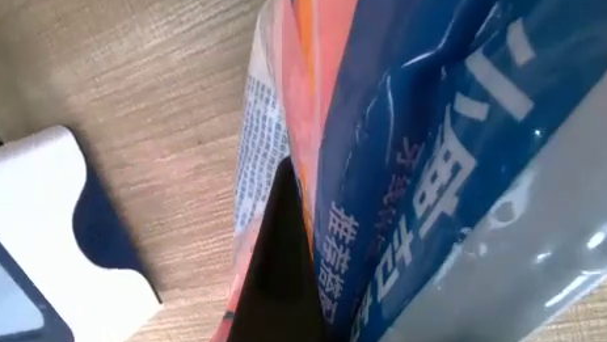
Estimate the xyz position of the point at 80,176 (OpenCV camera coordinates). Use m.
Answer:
(-0.106, 0.002, 0.199)

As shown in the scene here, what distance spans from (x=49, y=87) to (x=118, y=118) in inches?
1.50

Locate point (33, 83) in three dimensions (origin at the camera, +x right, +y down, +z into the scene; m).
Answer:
(-0.126, -0.041, 0.196)

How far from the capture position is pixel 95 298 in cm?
19.4

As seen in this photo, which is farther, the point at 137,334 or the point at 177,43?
the point at 137,334

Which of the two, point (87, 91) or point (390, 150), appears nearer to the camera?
point (390, 150)

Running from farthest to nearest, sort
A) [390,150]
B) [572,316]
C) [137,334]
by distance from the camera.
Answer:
1. [137,334]
2. [572,316]
3. [390,150]

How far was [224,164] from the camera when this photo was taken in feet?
0.597

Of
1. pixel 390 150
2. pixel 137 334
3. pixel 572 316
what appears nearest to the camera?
pixel 390 150

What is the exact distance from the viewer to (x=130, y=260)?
21.3 cm

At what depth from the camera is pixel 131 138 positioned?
191mm

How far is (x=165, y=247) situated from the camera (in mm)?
204

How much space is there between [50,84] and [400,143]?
18.6 centimetres

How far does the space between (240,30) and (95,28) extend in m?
0.066

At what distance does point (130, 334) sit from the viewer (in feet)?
0.692

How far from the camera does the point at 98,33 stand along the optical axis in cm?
17.9

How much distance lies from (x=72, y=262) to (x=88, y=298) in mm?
18

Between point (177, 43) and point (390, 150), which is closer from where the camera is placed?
point (390, 150)

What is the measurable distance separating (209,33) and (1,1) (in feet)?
0.334

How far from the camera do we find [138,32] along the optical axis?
0.571 ft

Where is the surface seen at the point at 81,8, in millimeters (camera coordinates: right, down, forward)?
(-92, -67, 177)

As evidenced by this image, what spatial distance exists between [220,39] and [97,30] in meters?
0.057

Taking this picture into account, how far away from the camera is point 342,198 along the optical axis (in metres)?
0.074
